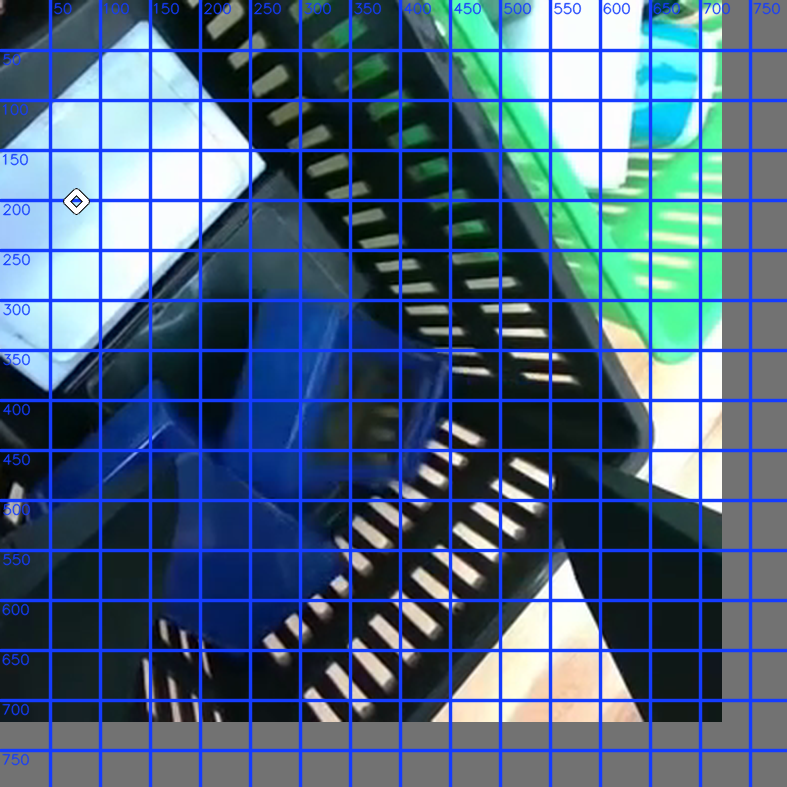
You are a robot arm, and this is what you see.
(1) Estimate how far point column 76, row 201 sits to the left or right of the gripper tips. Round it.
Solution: Left: 5 centimeters
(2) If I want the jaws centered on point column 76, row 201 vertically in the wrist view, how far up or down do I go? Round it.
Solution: Up: 4 centimeters
